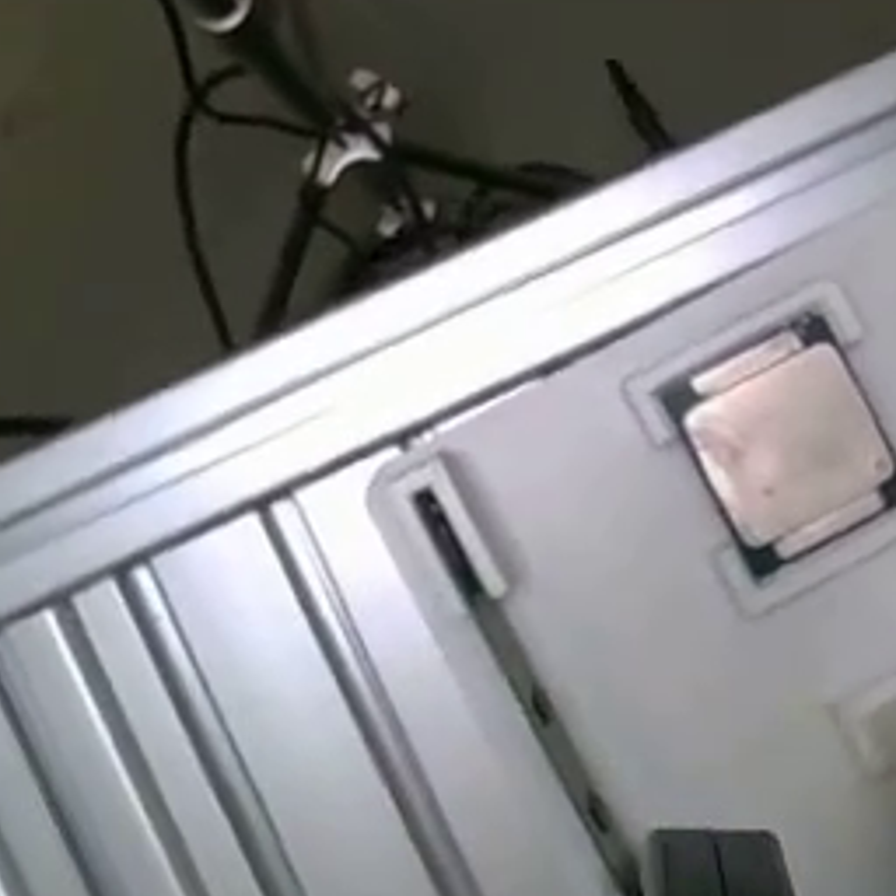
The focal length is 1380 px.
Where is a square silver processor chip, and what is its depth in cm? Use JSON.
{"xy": [792, 446], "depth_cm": 33.2}
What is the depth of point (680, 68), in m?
1.225
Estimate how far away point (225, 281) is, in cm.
120.0
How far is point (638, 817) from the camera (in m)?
0.340
